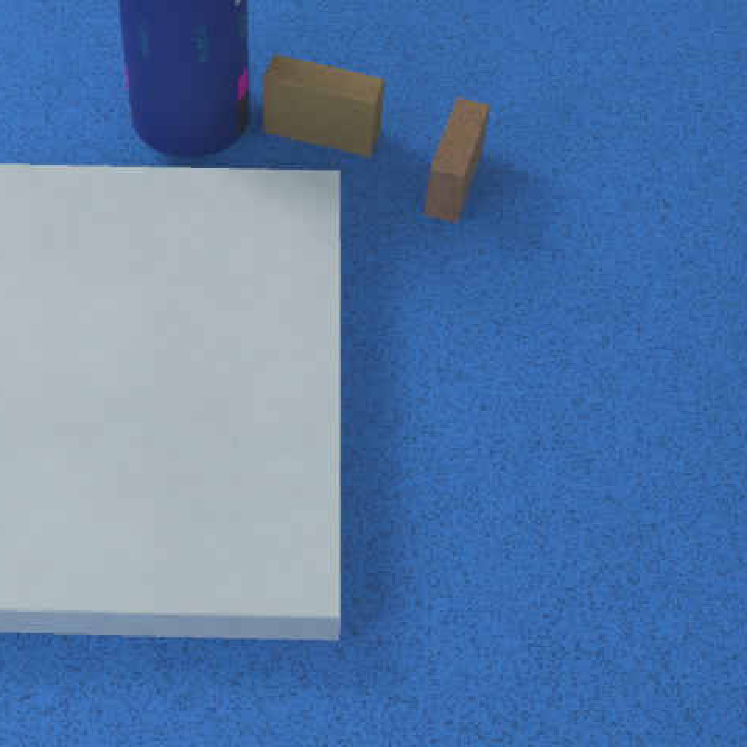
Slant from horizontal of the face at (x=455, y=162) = 0°
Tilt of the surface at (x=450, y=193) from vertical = 0°
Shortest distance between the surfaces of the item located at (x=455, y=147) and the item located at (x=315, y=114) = 1.5 inches
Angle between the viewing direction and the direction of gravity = 35°
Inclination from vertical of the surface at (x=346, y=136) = 0°
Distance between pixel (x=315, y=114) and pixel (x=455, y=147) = 3.2 inches
